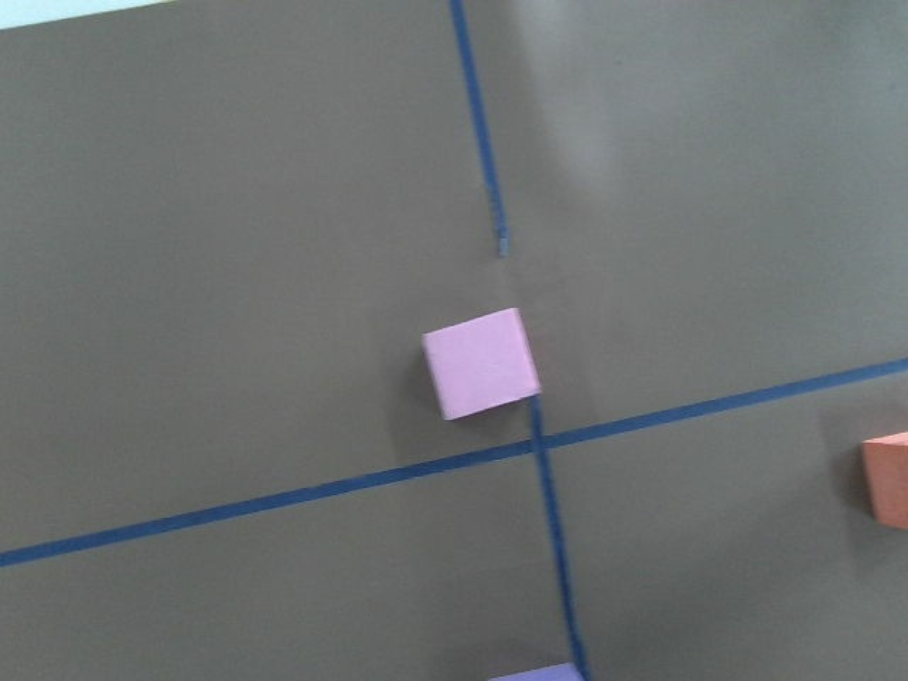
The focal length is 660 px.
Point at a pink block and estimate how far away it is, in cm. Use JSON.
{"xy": [480, 361], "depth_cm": 43.2}
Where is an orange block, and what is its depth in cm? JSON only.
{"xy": [884, 453], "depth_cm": 46.4}
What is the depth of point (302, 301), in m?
0.487
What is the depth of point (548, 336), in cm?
49.6
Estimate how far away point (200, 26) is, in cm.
50.4
